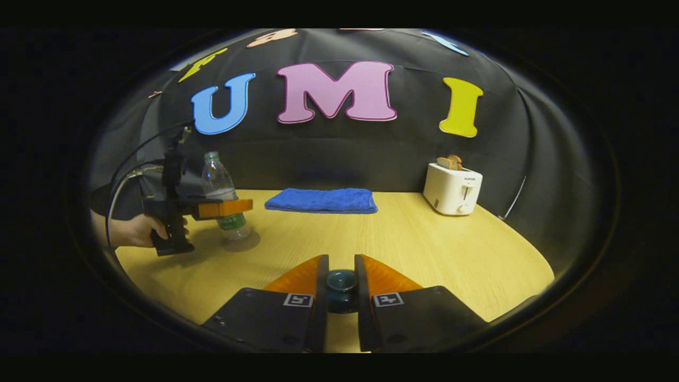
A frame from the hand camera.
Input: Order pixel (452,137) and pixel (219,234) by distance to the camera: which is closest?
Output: Going with pixel (219,234).
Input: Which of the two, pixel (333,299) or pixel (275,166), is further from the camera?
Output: Pixel (275,166) is farther.
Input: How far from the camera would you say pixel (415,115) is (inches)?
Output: It's roughly 19.4 inches from the lens.
